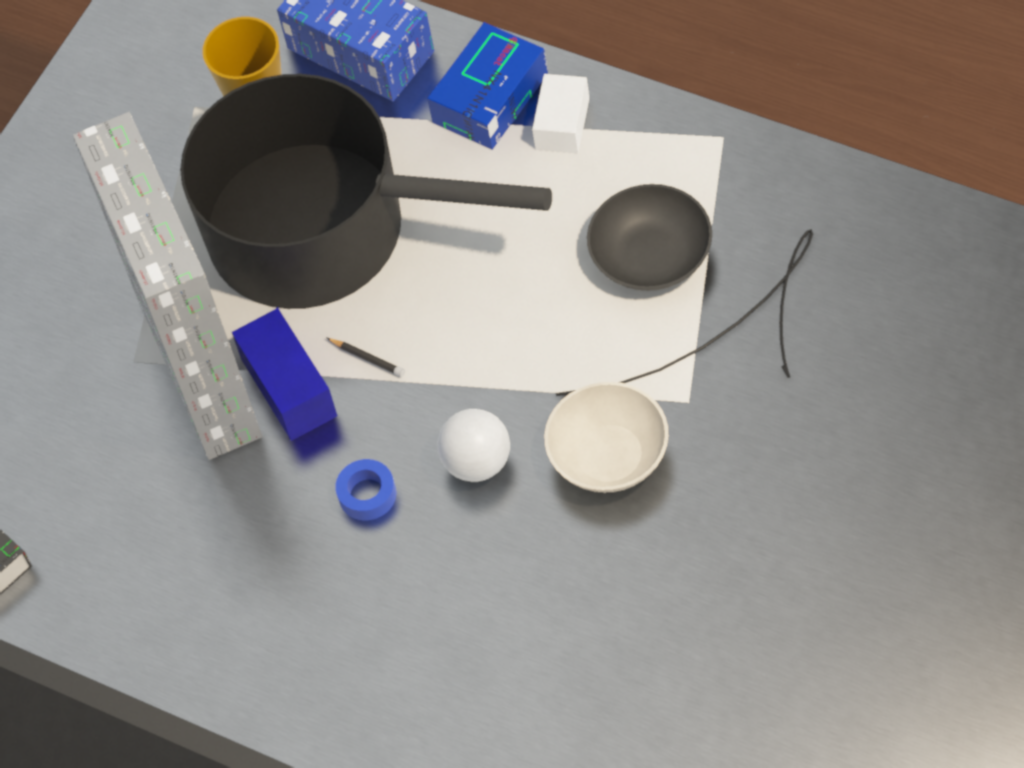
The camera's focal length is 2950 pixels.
**Question:** Depth reading at the bowl @ (649, 236)? Report lengths in meters.
**Answer:** 2.84 metres

**Question:** Quick sanity check: the surface at (32, 343) more than 5 metres out from the camera?
**Answer:** No

**Question:** Tell me the distance from the viewpoint to the box @ (360, 39). Report lengths in meters.
**Answer:** 2.93 metres

**Question:** I want to know how far the surface at (432, 0) is from the camera. Report lengths in meters.
**Answer:** 3.84 metres

**Question:** Need the closer of the surface at (826, 129) and the surface at (466, 415) to the camera.
**Answer:** The surface at (466, 415)

